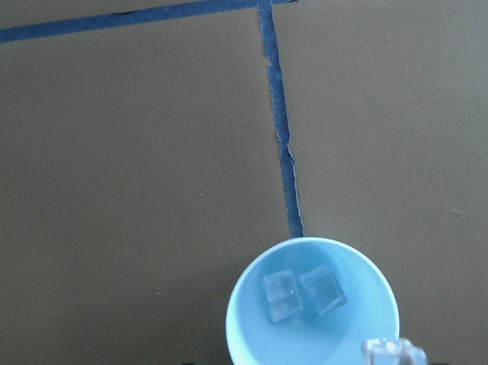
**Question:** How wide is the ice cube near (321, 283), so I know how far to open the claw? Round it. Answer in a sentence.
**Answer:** That'd be about 2 centimeters.

